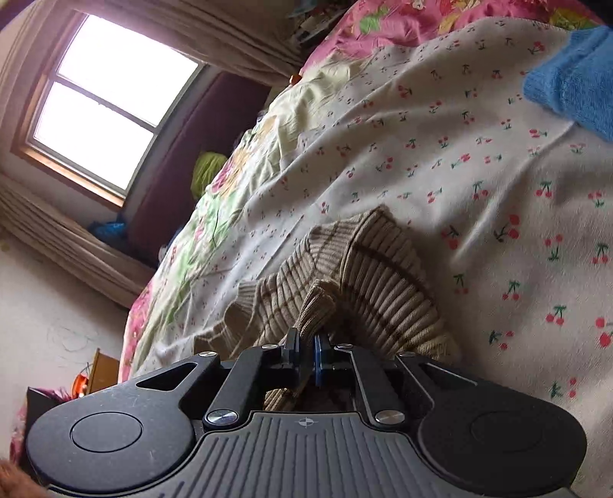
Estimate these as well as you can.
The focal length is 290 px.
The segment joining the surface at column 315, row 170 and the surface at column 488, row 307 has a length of 10.1 inches.
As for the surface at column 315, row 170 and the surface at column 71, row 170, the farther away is the surface at column 71, row 170.
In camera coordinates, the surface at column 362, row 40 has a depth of 17.5 inches.
